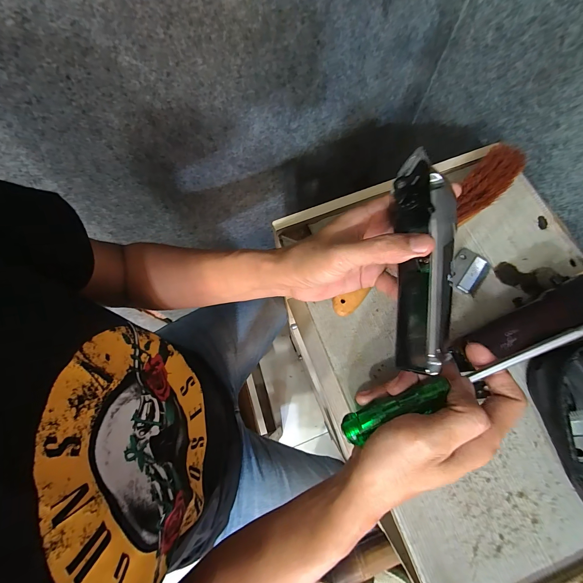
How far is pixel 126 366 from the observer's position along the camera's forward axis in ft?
0.936

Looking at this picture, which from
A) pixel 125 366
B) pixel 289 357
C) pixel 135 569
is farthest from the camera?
pixel 289 357

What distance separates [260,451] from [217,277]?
0.426m

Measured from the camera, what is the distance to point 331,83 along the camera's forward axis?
0.463 metres

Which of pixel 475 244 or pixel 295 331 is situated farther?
pixel 295 331

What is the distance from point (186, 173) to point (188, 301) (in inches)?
10.86

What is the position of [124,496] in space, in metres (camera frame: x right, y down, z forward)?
(-0.135, 0.165, 0.231)

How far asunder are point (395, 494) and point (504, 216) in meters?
0.315

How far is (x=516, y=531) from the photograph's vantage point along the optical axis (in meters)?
0.245

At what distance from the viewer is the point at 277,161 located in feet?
1.861

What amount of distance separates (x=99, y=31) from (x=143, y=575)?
0.514 metres

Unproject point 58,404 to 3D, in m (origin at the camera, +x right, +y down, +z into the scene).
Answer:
(-0.167, 0.081, 0.207)

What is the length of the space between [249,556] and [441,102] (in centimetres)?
65.3

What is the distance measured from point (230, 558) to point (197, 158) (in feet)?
1.784

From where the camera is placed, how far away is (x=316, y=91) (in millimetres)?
464

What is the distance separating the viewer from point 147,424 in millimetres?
298

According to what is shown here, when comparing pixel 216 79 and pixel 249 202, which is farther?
pixel 249 202

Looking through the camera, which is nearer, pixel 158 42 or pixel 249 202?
pixel 158 42

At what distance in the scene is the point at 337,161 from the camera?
0.641 meters

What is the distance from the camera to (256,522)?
0.301 m

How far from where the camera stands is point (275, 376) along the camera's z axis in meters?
1.164

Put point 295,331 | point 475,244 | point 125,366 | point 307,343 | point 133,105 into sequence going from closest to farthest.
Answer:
point 125,366 < point 475,244 < point 133,105 < point 307,343 < point 295,331

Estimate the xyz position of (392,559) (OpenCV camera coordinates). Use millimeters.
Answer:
(214, 565, 607)
